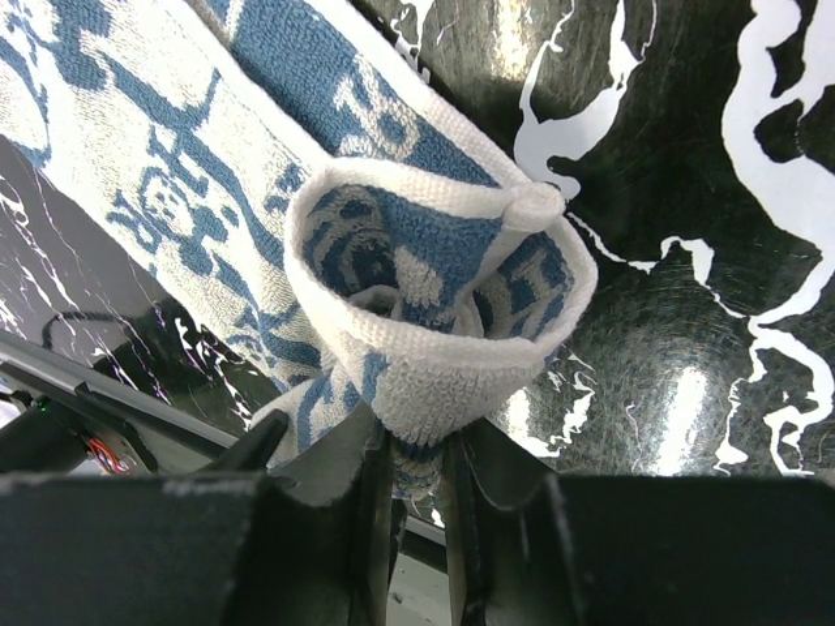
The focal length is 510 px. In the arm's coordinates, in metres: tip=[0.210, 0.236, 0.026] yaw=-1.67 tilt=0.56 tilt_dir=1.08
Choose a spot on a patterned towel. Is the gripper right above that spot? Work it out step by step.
Patterned towel: pixel (305, 247)
Where the gripper would land: (446, 348)
Gap right in the image ~ -0.018 m
Gap up in the image ~ 0.049 m
Image right, in the arm's axes = (cos(yaw), sin(yaw)) = (cos(-1.67), sin(-1.67)) = (-0.099, -0.995)
Image up, in the arm's axes = (-sin(yaw), cos(yaw)) = (0.995, -0.099)
Move = gap right * image right + gap up * image up = -0.018 * (-0.099, -0.995) + 0.049 * (0.995, -0.099) = (0.051, 0.013) m
Target = tip + move = (0.210, 0.236) + (0.051, 0.013) = (0.261, 0.249) m
Length of the move = sqrt(0.051**2 + 0.013**2) = 0.053 m
Lined up (within 0.02 m)? 0.053 >= 0.02, so no
